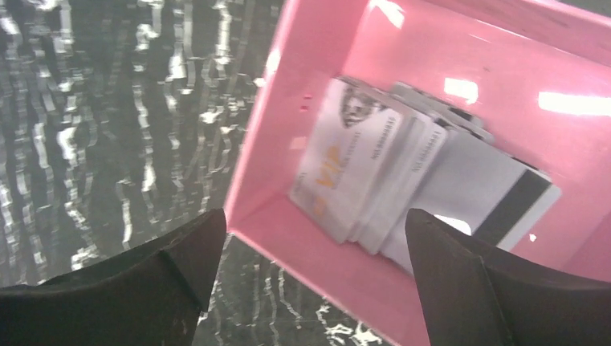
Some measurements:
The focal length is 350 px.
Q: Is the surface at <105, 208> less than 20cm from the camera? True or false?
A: False
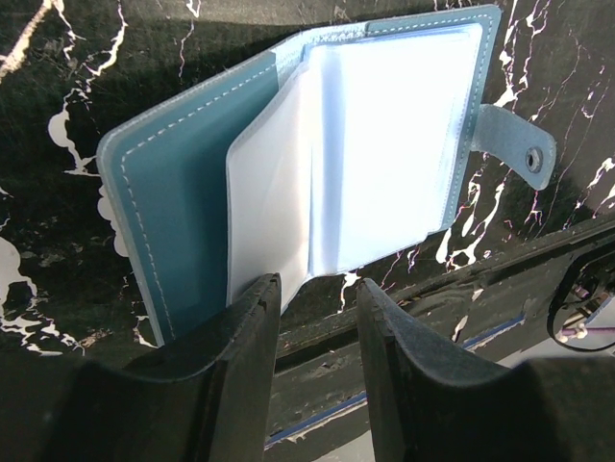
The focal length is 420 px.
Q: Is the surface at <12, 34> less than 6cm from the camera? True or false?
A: False
